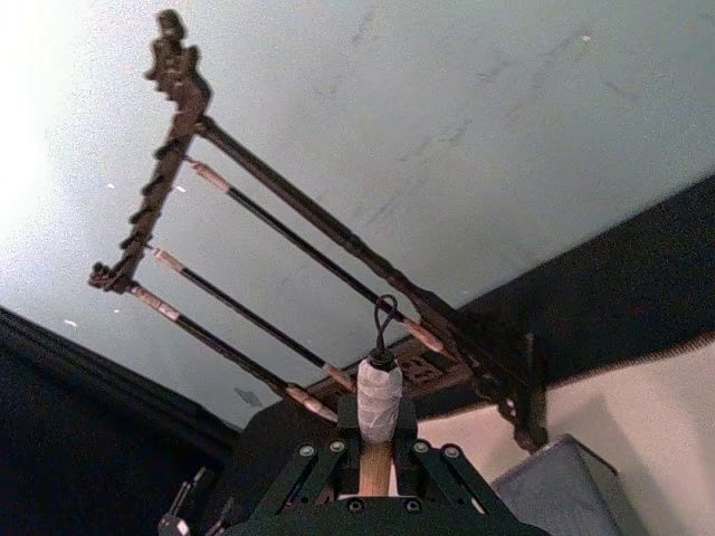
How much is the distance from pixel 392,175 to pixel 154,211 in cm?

22.6 cm

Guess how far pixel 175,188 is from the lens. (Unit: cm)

55.0 cm

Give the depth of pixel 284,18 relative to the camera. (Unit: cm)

36.5 cm

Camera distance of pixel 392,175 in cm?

44.6 cm

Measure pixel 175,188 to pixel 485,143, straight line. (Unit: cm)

37.6 cm

